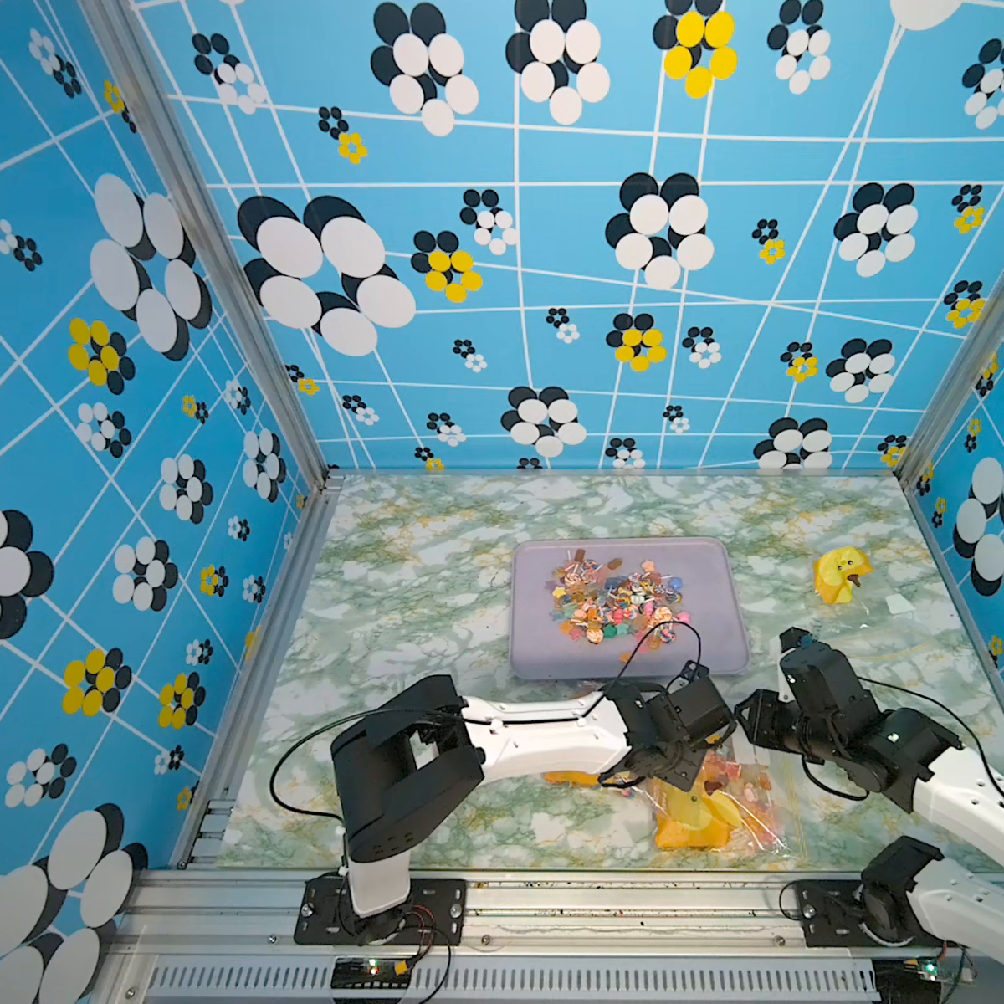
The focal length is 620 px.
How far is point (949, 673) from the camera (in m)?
0.958
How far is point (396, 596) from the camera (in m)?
1.055
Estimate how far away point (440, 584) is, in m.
1.069
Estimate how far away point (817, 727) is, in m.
0.665
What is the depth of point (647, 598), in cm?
101.3
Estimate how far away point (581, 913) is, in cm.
76.4
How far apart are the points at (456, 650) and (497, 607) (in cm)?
9.9
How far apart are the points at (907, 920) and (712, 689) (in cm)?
31.6
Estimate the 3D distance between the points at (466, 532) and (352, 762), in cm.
67.5
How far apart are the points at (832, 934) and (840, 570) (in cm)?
51.6
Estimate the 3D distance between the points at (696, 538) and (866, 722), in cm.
53.8
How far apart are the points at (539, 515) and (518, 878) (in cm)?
60.2
